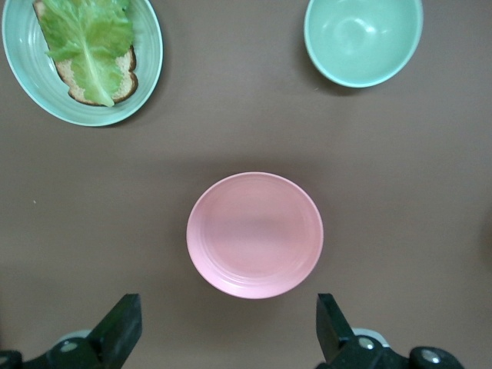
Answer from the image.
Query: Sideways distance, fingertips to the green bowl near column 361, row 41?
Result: Right: 157 millimetres.
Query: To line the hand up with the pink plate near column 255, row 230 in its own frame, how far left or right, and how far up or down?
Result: Right: 21 millimetres; down: 28 millimetres.
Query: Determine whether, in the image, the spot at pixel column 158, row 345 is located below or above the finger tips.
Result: Below.
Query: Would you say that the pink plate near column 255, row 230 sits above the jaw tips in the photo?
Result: Yes.
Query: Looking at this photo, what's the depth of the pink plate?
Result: 457 millimetres.
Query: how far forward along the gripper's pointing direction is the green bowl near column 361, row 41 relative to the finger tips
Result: 241 millimetres.
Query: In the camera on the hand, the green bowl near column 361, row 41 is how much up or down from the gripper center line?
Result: Up: 232 millimetres.
